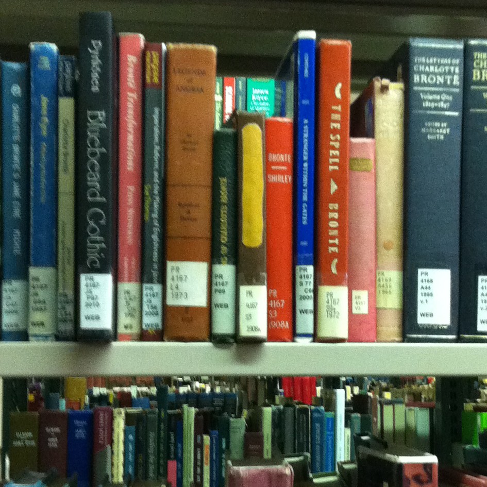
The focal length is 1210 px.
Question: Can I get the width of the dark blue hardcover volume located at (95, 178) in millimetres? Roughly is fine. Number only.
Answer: 26

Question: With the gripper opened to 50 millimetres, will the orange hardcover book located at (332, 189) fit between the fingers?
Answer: Yes

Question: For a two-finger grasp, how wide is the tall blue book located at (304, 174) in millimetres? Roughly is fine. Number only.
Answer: 15

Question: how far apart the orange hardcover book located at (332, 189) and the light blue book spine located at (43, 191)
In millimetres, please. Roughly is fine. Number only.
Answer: 207

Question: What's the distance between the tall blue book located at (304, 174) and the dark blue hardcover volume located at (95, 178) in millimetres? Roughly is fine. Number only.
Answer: 151

